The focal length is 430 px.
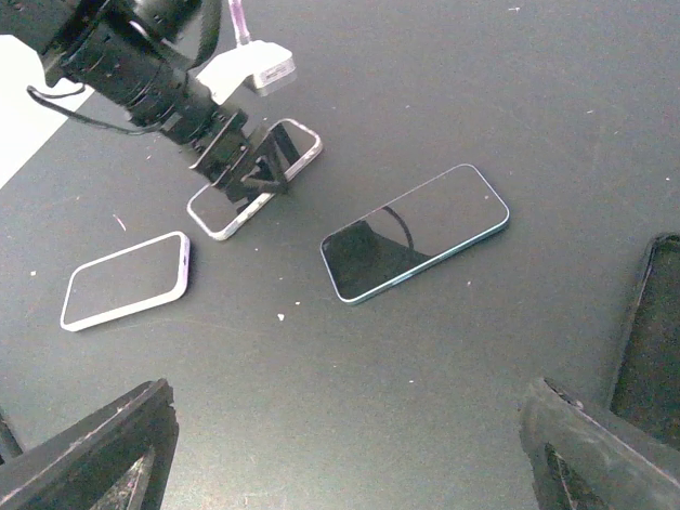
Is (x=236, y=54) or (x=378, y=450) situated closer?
(x=378, y=450)

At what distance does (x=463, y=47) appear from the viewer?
441 millimetres

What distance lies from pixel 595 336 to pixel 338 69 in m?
0.39

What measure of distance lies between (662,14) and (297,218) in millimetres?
370

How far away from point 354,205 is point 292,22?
0.36 metres

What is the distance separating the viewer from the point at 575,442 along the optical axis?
0.240 feet

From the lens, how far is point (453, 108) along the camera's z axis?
0.40m

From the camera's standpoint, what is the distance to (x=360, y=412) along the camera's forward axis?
294 millimetres

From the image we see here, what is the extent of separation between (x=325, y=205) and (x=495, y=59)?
0.22 m

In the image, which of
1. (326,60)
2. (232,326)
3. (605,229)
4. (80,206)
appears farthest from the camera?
(80,206)

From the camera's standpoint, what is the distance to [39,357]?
1.432ft

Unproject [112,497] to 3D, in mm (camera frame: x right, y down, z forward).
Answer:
(-43, 45, 78)

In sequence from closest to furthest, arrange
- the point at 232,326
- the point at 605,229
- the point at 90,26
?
the point at 90,26
the point at 605,229
the point at 232,326

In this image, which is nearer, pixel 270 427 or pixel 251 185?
pixel 270 427

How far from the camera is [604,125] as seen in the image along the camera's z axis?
0.34 m

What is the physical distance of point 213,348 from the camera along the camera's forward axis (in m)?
0.36

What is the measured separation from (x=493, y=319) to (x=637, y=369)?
85 mm

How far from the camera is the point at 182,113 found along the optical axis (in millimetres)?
338

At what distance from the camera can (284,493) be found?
11.21 inches

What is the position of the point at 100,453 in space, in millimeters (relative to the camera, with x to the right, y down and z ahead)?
(-38, 31, 66)

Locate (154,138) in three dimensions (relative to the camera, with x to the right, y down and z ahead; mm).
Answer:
(-253, -159, 571)

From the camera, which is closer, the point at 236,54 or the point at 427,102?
the point at 236,54

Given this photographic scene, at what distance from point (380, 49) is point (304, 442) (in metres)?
0.42
